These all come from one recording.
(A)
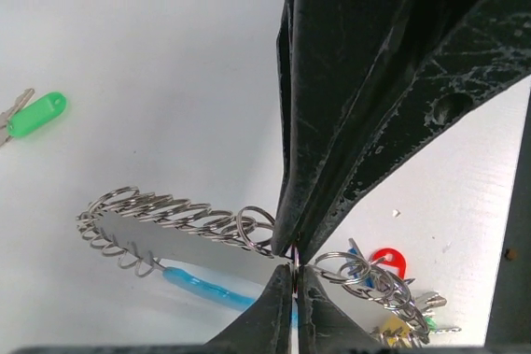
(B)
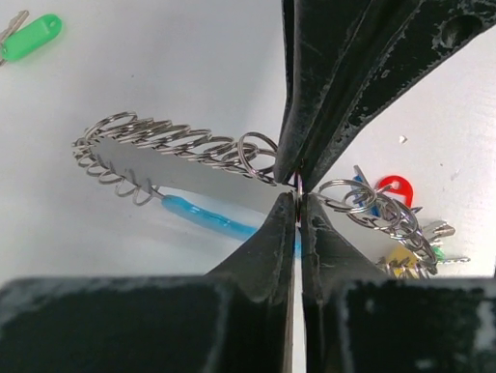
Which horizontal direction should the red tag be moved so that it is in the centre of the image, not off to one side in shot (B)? left
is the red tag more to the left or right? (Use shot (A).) right
